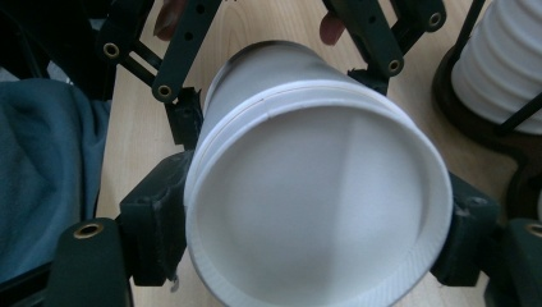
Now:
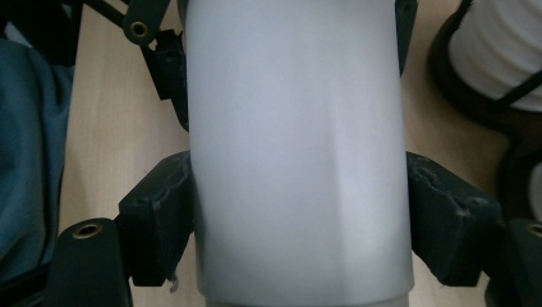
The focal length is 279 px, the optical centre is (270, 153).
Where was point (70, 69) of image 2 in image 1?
[106, 104]
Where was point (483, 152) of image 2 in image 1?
[492, 174]
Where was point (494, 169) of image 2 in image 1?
[503, 190]
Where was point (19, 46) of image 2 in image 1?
[65, 85]
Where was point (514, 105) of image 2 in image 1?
[518, 128]
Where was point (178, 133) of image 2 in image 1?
hidden
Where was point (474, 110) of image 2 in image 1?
[480, 134]
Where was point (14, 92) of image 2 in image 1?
[61, 125]
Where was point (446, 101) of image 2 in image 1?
[452, 126]
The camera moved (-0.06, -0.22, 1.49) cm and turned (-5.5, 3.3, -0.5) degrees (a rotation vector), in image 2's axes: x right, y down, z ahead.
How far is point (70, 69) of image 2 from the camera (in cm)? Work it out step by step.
Same point in image 1: (106, 104)
Lens distortion: small
With the camera's turn undone = (106, 104) rotated by (5.5, -3.3, 0.5) degrees = (80, 72)
Disparity in x = 80 - 70 = 10 px
Pixels from centre = 80 - 270 = -190 px
Depth = (focal length * move right - pixels from centre * move ahead) / disparity = (279 * (-0.06) - (-190) * 1.49) / 10 = (-16.74 - (-283.1)) / 10 = 266.36 / 10 = 26.6 cm
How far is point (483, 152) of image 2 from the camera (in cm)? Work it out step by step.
Same point in image 1: (492, 174)
Lens distortion: small
With the camera's turn undone = (492, 174) rotated by (5.5, -3.3, 0.5) degrees = (466, 149)
Disparity in x = 466 - 483 = -17 px
Pixels from centre = 466 - 270 = 196 px
Depth = (focal length * move right - pixels from centre * move ahead) / disparity = (279 * (-0.06) - 196 * 1.49) / (-17) = (-16.74 - 292.04) / (-17) = -308.78 / (-17) = 18.2 cm
